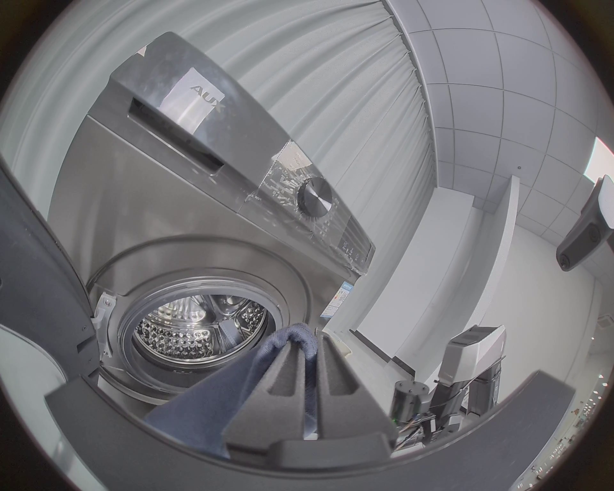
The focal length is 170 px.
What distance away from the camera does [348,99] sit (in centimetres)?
79.9

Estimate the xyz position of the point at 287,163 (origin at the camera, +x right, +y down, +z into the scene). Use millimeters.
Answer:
(-26, -108, 204)

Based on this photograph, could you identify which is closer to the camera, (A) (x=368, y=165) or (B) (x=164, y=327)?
(B) (x=164, y=327)

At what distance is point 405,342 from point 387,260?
4.369 feet

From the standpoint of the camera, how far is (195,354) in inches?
16.22

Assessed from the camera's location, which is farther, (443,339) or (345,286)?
(443,339)

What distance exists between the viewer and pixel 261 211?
20.9cm

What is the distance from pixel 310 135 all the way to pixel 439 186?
2.946m

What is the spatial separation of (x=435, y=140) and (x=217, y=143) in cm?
282.1

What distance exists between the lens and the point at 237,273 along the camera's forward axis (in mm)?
236

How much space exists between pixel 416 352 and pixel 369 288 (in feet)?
4.354

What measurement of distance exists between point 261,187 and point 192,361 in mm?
468

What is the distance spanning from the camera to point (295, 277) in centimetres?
30.8

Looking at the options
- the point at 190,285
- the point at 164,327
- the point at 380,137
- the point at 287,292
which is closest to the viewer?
the point at 190,285

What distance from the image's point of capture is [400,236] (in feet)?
6.678

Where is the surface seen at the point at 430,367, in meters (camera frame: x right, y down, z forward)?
(1.393, 1.384, 1.319)

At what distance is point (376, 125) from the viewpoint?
1018mm

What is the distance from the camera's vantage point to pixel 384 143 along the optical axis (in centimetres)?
114.5

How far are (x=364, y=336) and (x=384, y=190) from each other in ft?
6.981

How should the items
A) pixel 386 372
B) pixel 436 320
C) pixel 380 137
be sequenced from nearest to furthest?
pixel 380 137 < pixel 386 372 < pixel 436 320

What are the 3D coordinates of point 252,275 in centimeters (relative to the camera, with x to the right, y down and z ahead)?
(-8.8, 4.9, 25.4)

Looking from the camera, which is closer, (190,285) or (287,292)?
(190,285)

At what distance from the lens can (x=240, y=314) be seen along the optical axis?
599 mm
